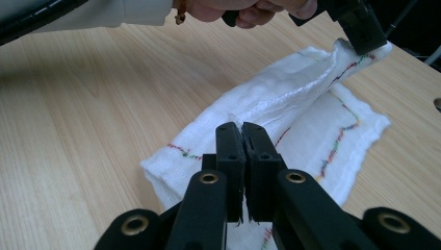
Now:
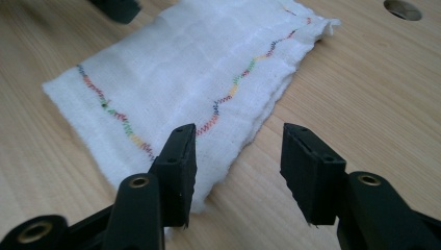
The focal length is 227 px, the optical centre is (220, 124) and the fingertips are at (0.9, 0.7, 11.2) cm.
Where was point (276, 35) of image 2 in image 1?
[342, 123]
